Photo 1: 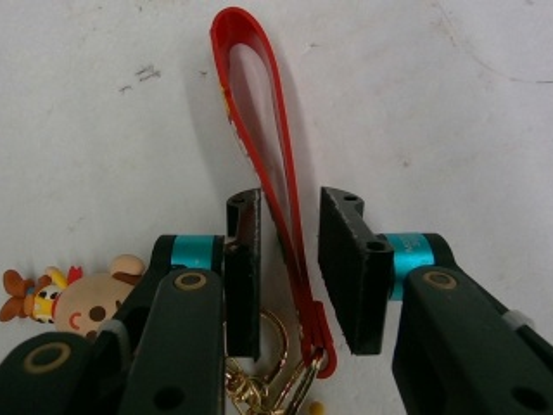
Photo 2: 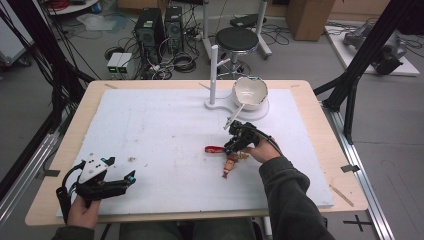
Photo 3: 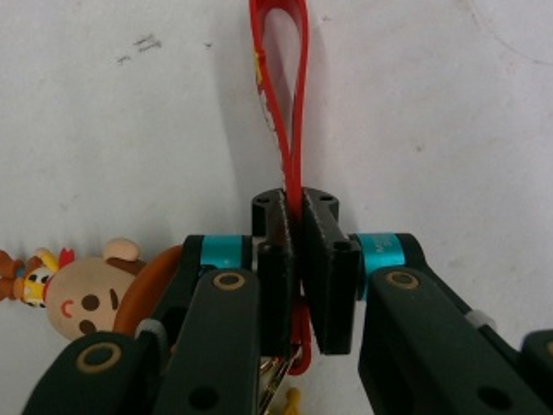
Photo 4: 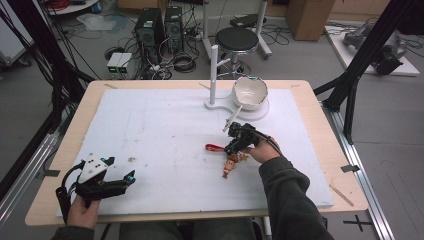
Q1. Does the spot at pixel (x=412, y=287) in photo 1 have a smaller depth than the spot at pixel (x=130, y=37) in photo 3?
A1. Yes

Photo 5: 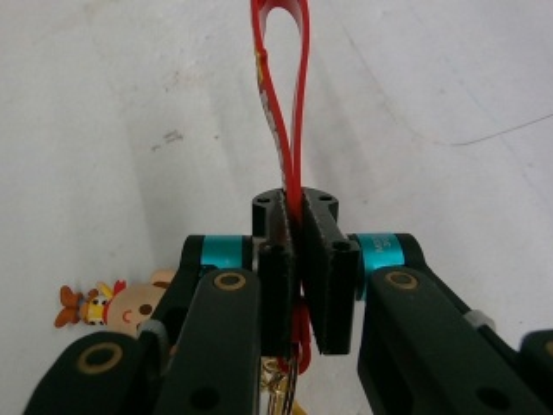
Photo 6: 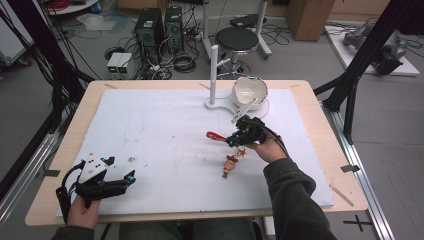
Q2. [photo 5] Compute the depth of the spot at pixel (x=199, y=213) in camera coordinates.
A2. Around 16.3cm

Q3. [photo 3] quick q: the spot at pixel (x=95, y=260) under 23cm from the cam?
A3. Yes

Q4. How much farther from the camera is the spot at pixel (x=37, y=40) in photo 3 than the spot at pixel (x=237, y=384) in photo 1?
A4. 2.1cm

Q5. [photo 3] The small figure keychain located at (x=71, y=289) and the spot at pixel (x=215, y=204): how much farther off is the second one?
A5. Around 2.1cm

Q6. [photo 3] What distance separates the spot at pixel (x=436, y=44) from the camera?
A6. Around 11.5cm

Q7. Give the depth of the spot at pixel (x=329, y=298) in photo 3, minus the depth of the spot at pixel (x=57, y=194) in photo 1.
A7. -5.1cm

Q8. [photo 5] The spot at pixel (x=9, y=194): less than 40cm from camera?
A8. Yes

